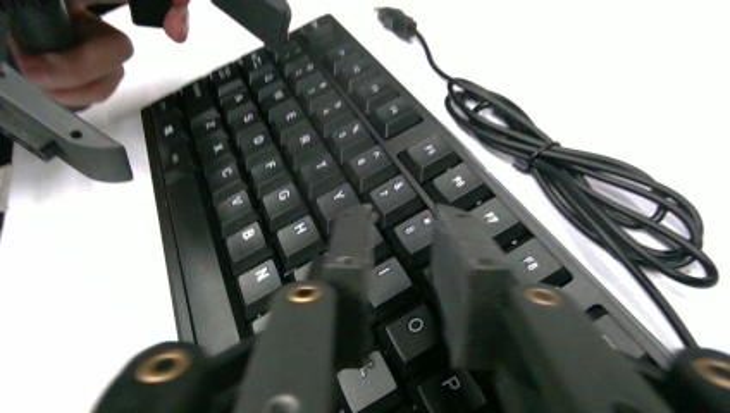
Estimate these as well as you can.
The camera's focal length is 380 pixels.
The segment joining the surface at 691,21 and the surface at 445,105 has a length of 136 millimetres.
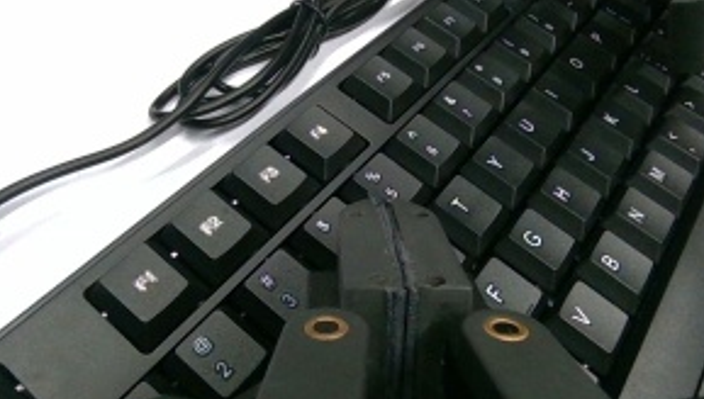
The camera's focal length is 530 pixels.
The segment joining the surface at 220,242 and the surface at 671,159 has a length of 132 millimetres.
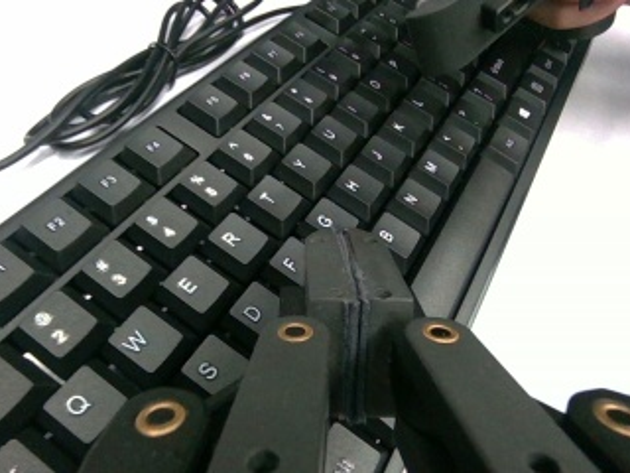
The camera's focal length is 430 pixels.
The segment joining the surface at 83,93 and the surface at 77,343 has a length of 101 millimetres.
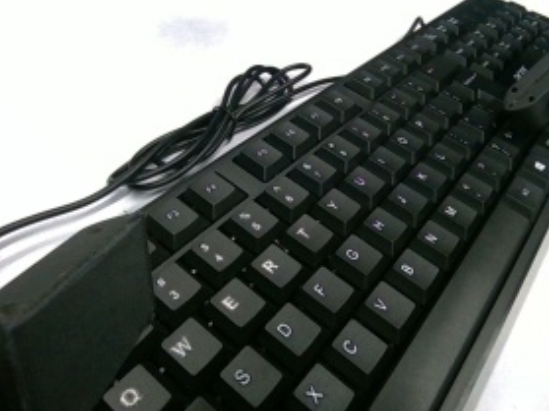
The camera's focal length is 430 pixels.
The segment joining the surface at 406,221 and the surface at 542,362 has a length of 72 millimetres.
